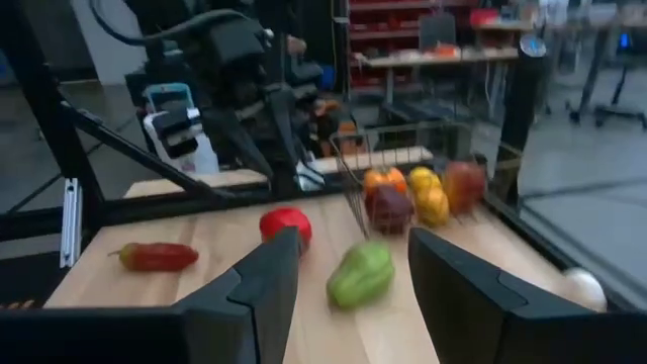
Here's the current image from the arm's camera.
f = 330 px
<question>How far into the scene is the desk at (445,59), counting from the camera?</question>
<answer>It's roughly 3203 millimeters from the lens.</answer>
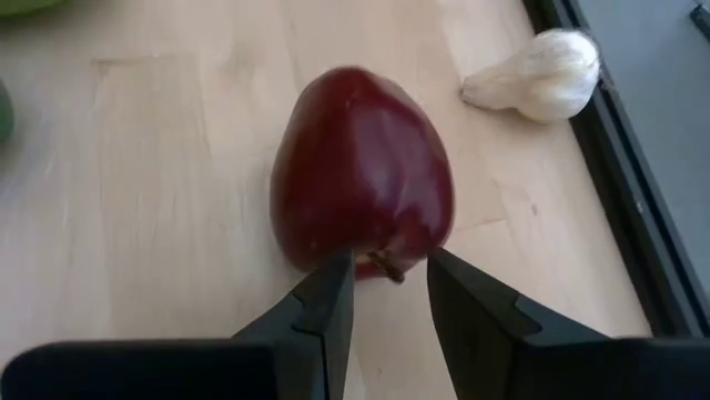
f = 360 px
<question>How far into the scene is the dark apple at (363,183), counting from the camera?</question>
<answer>It's roughly 113 millimeters from the lens.</answer>
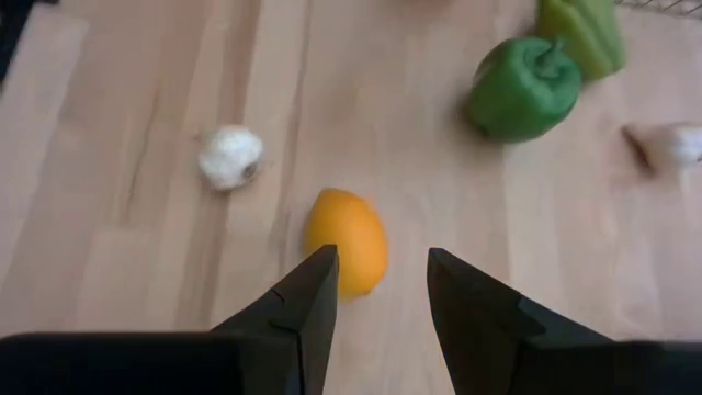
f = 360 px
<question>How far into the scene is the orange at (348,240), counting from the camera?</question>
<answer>It's roughly 232 millimeters from the lens.</answer>
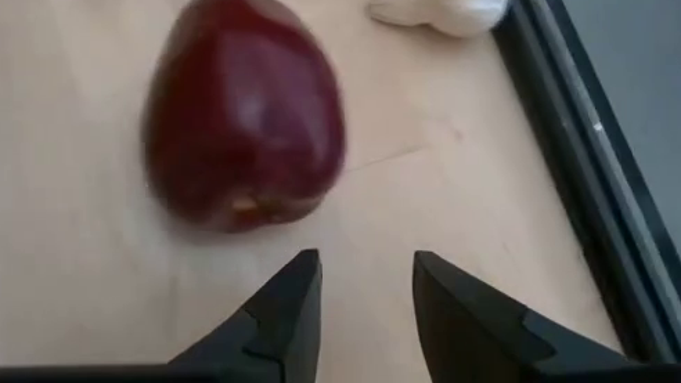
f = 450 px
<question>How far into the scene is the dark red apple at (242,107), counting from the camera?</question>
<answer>It's roughly 130 millimeters from the lens.</answer>
